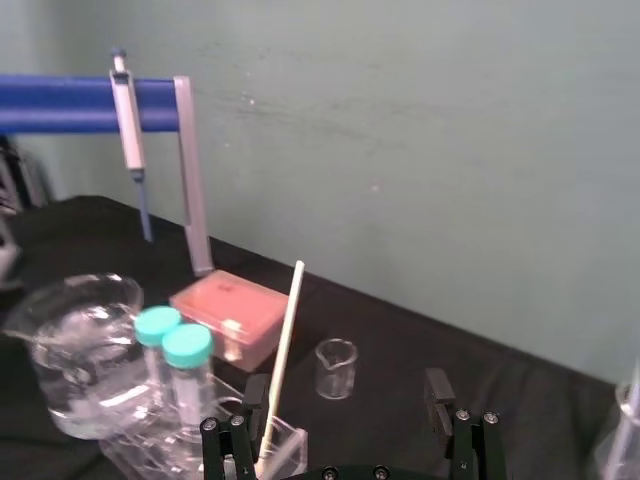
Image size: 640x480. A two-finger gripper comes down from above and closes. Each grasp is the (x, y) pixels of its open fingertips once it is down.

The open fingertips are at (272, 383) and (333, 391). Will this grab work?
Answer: No

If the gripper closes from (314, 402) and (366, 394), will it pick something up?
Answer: No

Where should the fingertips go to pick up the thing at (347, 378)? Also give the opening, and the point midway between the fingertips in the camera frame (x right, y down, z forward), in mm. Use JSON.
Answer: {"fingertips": [[304, 370], [363, 376]], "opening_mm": 61, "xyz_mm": [11, 131, 405]}

